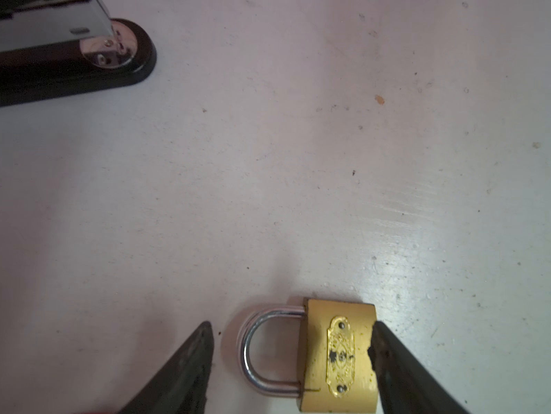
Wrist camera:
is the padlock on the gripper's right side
Yep.
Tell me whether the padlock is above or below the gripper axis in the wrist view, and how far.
4 centimetres down.
